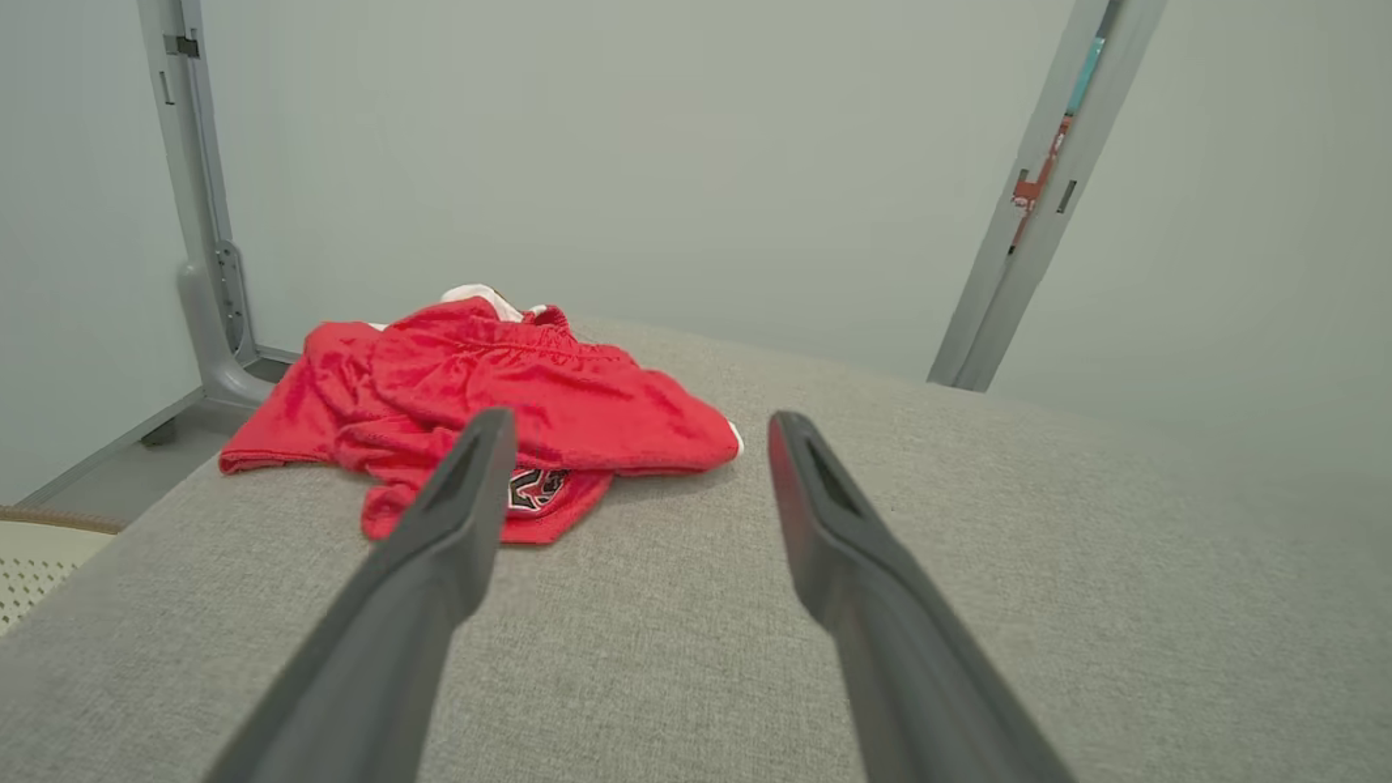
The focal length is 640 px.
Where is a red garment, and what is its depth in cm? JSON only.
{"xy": [378, 395], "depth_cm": 32.9}
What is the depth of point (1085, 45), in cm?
60.3
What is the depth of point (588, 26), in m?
0.686
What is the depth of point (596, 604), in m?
0.255
